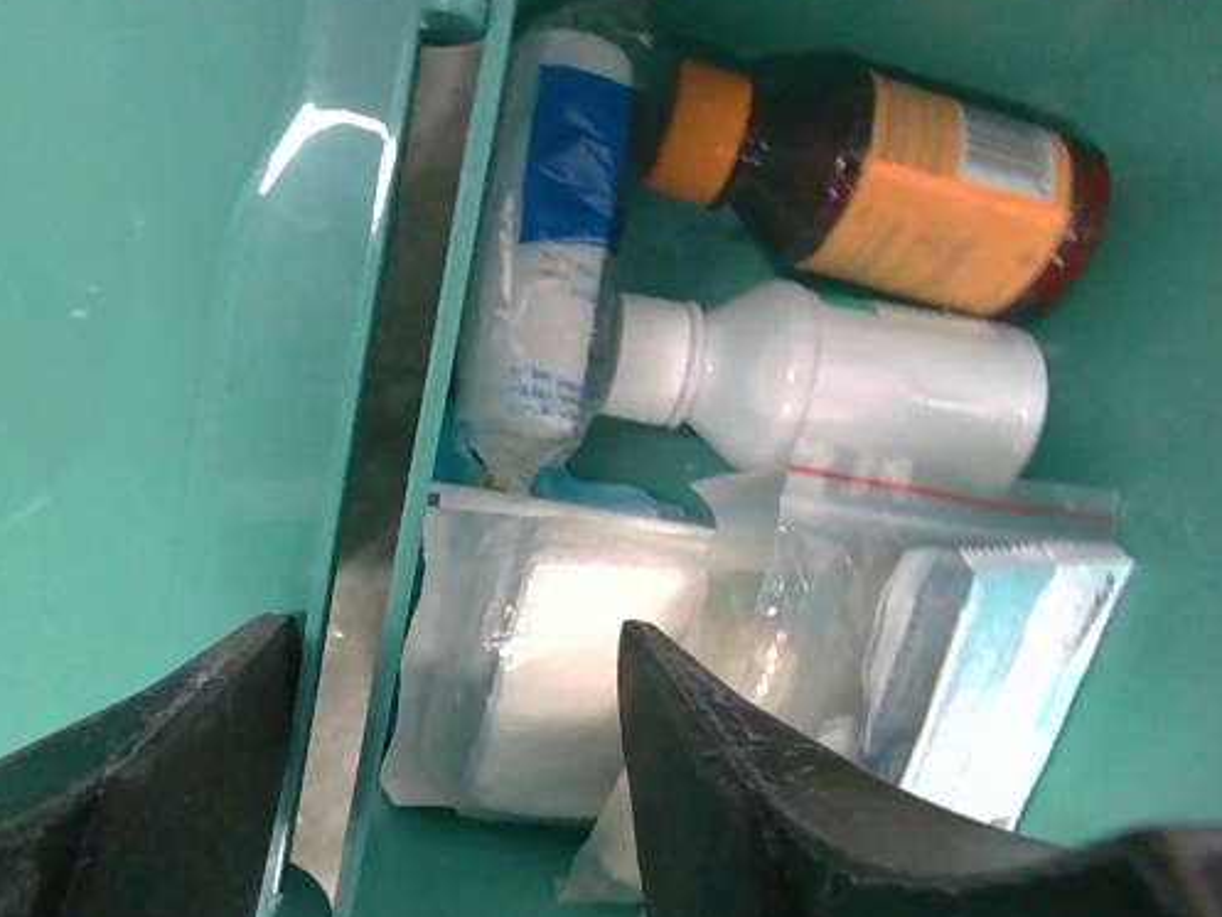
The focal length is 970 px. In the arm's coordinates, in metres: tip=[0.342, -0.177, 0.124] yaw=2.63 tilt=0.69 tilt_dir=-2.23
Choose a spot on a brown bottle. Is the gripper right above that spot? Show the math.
Brown bottle: at (896, 185)
Going straight down, the gripper lands at: (472, 555)
Error right in the image ≈ 0.090 m
Error up in the image ≈ 0.078 m
Image right, in the arm's axes = (cos(yaw), sin(yaw)) = (cos(2.63), sin(2.63)) = (-0.872, 0.490)
Image up, in the arm's axes = (-sin(yaw), cos(yaw)) = (-0.490, -0.872)
Move = error right × image right + error up × image up = 0.090 × (-0.872, 0.490) + 0.078 × (-0.490, -0.872) = (-0.117, -0.024) m
Target = tip + move = (0.342, -0.177) + (-0.117, -0.024) = (0.225, -0.201) m
Length of the move = √((-0.117)² + (-0.024)²) = 0.119 m
Lined up (within 0.02 m)? 0.119 ≥ 0.02, so no
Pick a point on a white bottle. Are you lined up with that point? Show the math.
White bottle: at (780, 369)
Going straight down, the gripper lands at: (472, 555)
Error right in the image ≈ 0.068 m
Error up in the image ≈ 0.040 m
Image right, in the arm's axes = (cos(yaw), sin(yaw)) = (cos(2.63), sin(2.63)) = (-0.872, 0.490)
Image up, in the arm's axes = (-sin(yaw), cos(yaw)) = (-0.490, -0.872)
Move = error right × image right + error up × image up = 0.068 × (-0.872, 0.490) + 0.040 × (-0.490, -0.872) = (-0.079, -0.002) m
Target = tip + move = (0.342, -0.177) + (-0.079, -0.002) = (0.263, -0.179) m
Length of the move = √((-0.079)² + (-0.002)²) = 0.079 m
Lined up (within 0.02 m)? 0.079 ≥ 0.02, so no
